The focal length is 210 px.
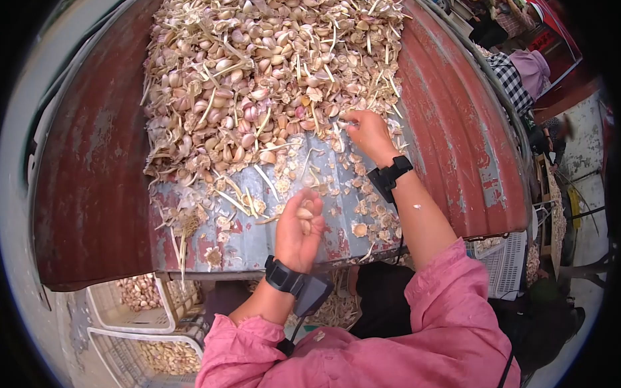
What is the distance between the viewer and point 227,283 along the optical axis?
33.6 cm

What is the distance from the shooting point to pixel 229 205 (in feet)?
1.146

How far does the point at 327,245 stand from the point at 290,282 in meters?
0.121

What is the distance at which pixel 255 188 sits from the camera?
36.7cm

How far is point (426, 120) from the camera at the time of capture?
1.245 feet

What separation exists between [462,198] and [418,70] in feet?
1.021

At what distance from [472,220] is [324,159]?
0.319 m

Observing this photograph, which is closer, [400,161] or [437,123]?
[400,161]

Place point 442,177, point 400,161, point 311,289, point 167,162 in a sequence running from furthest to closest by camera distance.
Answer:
point 442,177, point 167,162, point 400,161, point 311,289

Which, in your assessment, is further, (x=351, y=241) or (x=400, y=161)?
(x=351, y=241)

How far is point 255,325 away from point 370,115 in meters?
0.377

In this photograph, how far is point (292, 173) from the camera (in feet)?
1.278

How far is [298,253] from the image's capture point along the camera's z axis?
0.275m

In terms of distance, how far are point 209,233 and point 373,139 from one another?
322mm

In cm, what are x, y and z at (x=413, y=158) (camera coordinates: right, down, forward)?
(24.6, -8.5, 44.2)

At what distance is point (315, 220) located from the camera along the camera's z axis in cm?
29.8

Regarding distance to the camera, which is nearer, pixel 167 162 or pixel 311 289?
pixel 311 289

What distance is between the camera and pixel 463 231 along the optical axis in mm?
301

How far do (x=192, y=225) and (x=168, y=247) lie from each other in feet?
0.244

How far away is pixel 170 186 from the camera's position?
0.335 m

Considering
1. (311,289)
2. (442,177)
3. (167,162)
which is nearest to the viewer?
(311,289)

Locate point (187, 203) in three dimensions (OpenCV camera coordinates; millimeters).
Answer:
(-223, 19, 322)

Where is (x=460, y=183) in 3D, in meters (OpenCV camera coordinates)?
(0.284, -0.019, 0.311)
